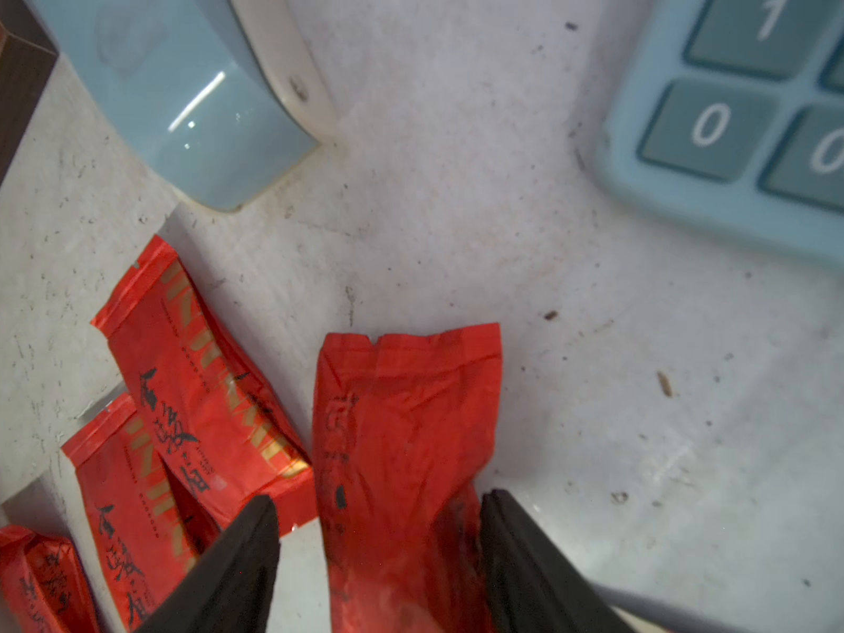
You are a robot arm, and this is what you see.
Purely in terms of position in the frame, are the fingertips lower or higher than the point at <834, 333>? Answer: Lower
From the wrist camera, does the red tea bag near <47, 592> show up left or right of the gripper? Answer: Left
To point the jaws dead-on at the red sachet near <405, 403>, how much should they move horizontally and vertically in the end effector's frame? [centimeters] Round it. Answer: Right 1cm, up 3cm
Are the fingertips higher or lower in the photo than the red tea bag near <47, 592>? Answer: Higher
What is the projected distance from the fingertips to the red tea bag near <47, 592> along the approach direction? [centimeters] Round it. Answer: About 3cm
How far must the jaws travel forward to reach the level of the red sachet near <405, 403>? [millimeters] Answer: About 9mm
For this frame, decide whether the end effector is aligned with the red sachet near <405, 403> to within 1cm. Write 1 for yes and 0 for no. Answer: 0
